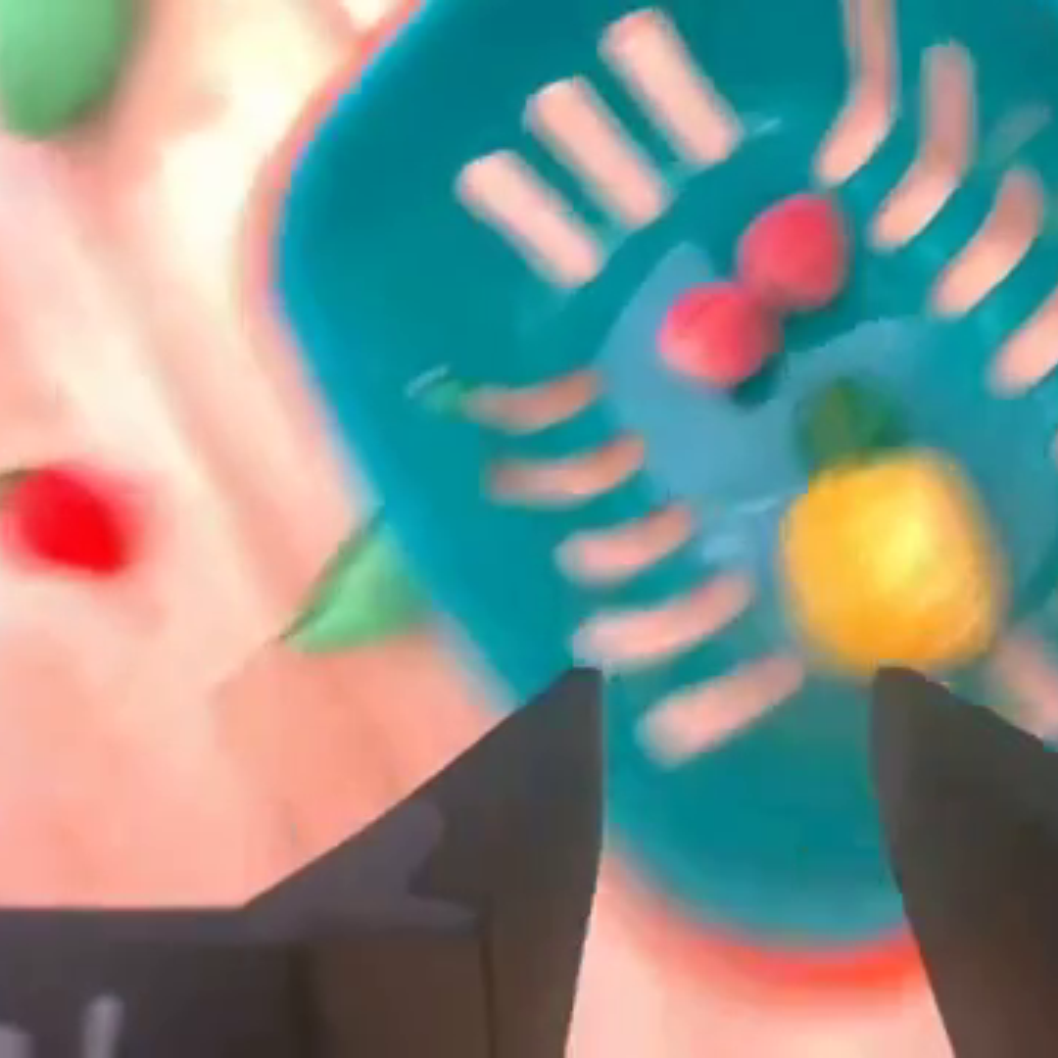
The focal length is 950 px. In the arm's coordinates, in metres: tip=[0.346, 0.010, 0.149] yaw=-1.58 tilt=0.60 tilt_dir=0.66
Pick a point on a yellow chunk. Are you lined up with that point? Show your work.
Yellow chunk: pixel (889, 559)
Spot straight below the gripper: (928, 658)
Gap right in the image ≈ -0.002 m
Gap up in the image ≈ 0.023 m
Image right, in the arm's axes = (cos(yaw), sin(yaw)) = (cos(-1.58), sin(-1.58)) = (-0.009, -1.000)
Image up, in the arm's axes = (-sin(yaw), cos(yaw)) = (1.000, -0.009)
Move = gap right × image right + gap up × image up = -0.002 × (-0.009, -1.000) + 0.023 × (1.000, -0.009) = (0.023, 0.002) m
New position = tip + move = (0.346, 0.010) + (0.023, 0.002) = (0.369, 0.012) m
Distance to move = √(0.023² + 0.002²) = 0.023 m
Lined up (within 0.02 m)? 0.023 ≥ 0.02, so no
